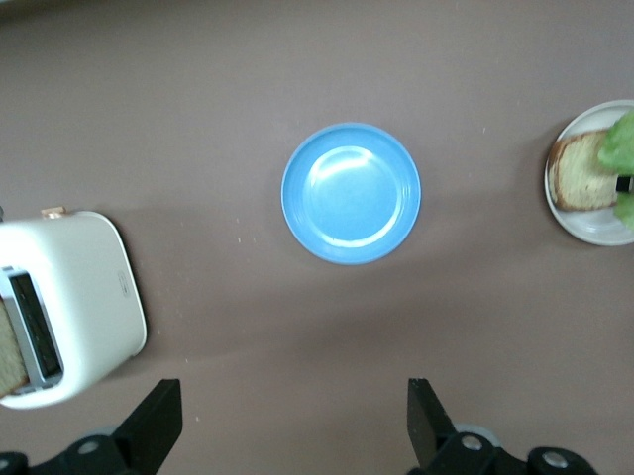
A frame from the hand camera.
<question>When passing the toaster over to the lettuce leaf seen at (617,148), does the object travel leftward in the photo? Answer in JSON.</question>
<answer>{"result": "no"}</answer>
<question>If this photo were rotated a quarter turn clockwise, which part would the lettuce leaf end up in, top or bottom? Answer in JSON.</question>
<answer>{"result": "bottom"}</answer>
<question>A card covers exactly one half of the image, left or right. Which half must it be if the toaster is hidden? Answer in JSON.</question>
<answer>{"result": "left"}</answer>
